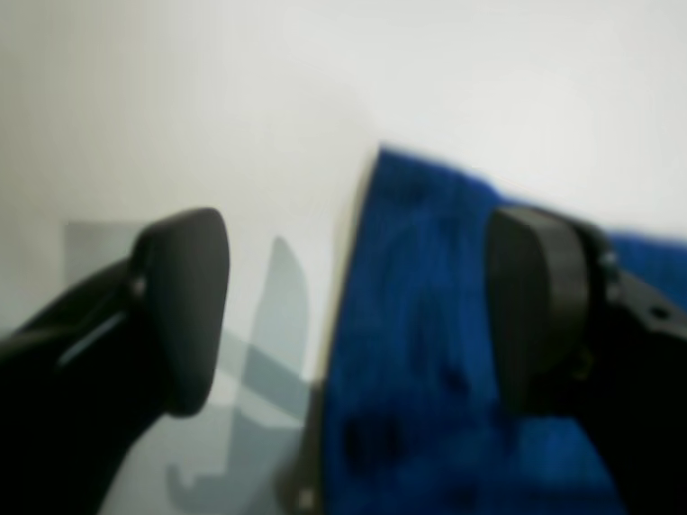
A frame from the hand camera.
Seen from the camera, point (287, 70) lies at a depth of 141mm.
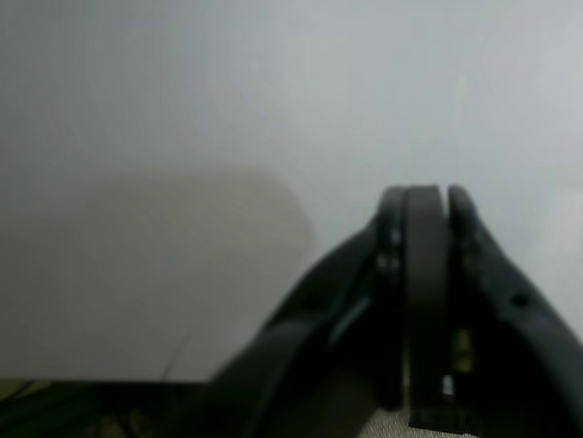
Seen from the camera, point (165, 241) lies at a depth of 165mm.
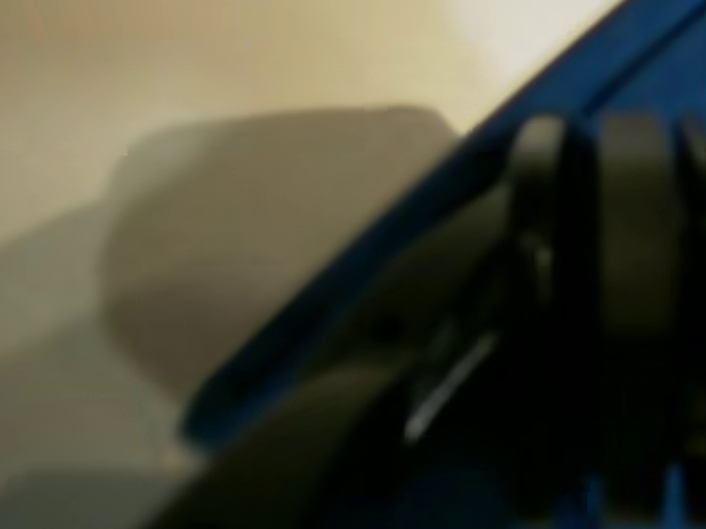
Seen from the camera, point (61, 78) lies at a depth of 132mm.
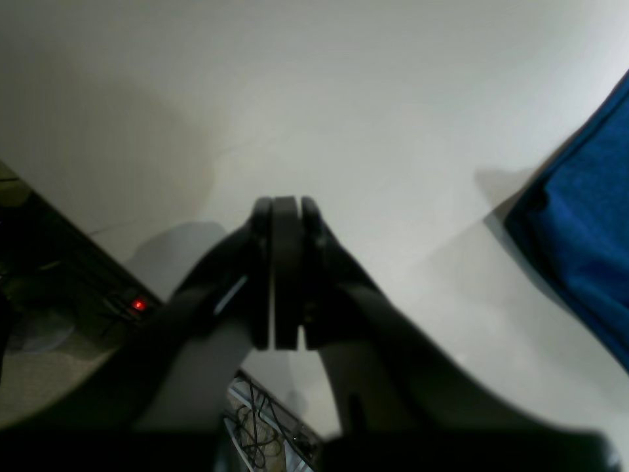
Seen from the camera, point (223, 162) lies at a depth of 159mm.
